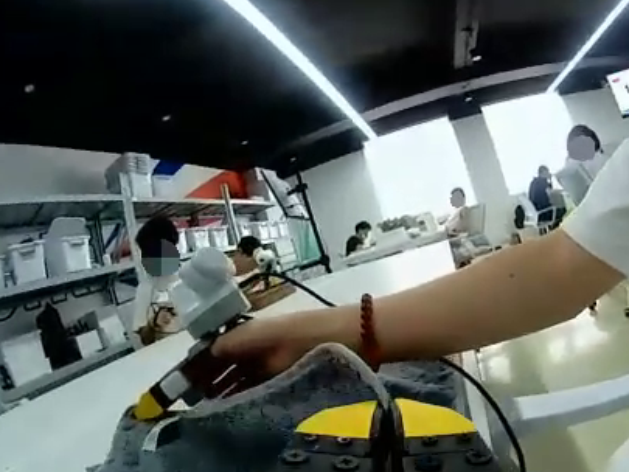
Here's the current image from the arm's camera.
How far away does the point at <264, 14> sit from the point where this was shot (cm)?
That's 189.8 centimeters.
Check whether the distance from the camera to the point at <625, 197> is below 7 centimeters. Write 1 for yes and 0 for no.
0
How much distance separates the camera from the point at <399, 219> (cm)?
I'd estimate 390.3 centimeters.
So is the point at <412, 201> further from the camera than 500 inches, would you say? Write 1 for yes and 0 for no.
0
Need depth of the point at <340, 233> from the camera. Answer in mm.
It's about 6268 millimeters away.
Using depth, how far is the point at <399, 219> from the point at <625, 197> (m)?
Somewhere around 3.838 meters.
